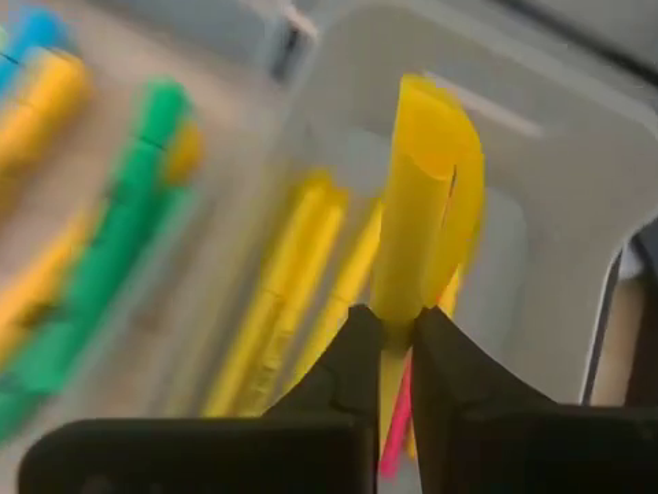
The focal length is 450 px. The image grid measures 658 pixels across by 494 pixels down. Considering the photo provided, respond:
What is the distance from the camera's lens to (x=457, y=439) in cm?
6.1

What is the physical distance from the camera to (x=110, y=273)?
0.166 metres

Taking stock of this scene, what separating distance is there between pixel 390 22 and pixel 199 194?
0.108 meters

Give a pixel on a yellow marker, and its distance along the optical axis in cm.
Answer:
[424,179], 7.9 cm

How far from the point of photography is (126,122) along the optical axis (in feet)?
0.671

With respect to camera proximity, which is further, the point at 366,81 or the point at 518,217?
the point at 518,217

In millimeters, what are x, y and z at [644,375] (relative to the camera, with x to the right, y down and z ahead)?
(157, 63, 212)

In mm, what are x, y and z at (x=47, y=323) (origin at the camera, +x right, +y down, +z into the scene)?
(-102, 28, 164)

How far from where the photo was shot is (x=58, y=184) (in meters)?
0.197

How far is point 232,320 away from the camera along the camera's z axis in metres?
0.200

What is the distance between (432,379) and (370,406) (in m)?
0.015

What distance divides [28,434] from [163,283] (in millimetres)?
75

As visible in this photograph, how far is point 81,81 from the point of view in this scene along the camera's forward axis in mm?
194

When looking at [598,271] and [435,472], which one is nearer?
[435,472]

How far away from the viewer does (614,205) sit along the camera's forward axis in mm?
166

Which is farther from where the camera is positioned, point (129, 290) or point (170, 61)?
point (170, 61)

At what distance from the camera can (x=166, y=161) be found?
0.178 metres

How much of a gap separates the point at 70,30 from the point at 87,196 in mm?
79
